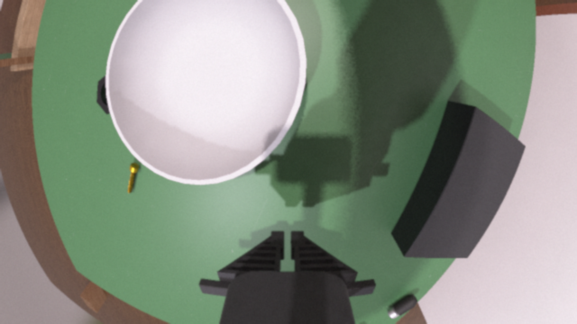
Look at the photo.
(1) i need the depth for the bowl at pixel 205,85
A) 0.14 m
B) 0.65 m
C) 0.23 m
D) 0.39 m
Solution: A
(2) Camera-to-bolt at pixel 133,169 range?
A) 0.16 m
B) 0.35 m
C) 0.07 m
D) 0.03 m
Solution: A
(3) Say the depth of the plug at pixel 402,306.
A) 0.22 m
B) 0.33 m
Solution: A
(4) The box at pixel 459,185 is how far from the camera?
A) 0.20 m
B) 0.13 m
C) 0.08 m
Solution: B
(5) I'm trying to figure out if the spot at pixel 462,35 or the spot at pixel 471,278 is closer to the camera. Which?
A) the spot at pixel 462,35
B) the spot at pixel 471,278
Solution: A
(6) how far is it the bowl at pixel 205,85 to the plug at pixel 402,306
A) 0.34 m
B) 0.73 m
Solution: A
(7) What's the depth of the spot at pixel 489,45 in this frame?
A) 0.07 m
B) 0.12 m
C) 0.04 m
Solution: B
